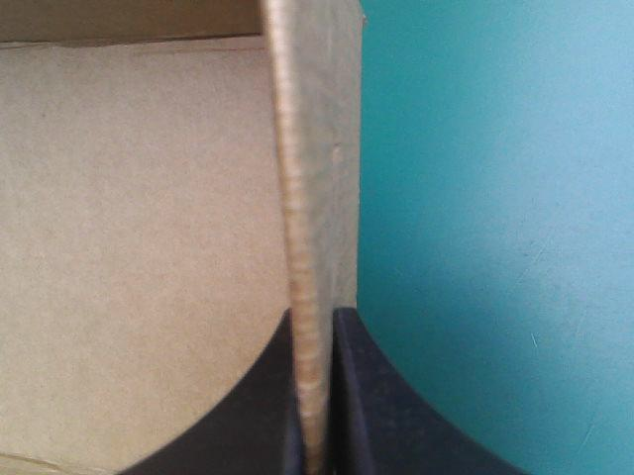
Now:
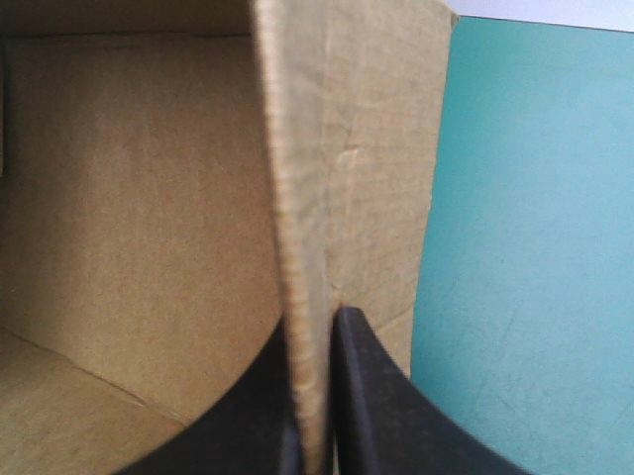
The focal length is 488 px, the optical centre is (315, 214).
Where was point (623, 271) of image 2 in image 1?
[511, 138]
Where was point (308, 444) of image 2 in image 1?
moved
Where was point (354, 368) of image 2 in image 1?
on the gripper
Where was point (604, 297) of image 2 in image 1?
[494, 167]
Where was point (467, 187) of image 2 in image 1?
[369, 92]
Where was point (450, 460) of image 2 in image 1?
on the gripper
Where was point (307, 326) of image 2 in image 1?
moved
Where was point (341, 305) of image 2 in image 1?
moved
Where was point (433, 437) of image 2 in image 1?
on the gripper
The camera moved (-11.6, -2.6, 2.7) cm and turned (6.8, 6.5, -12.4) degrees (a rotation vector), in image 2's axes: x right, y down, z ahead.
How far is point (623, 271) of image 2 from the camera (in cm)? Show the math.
Same point in image 1: (511, 138)
Lens distortion: small
Corrected for the turn = (511, 138) rotated by (-6.8, -6.5, 12.4) degrees = (454, 234)
Shift in x = 454 - 623 = -169 px
Pixels from centre = 454 - 315 = 139 px
Depth = (focal length · move right - pixels from centre · move ahead) / shift = (488 · (-11.6) - 139 · 2.7) / (-169) = (-5660.8 - 375.3) / (-169) = -6036.1 / (-169) = 35.7 cm
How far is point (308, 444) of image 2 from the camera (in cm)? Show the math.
Same point in image 1: it moved, so can't triangulate
Depth by eye ≈ 8.2 cm
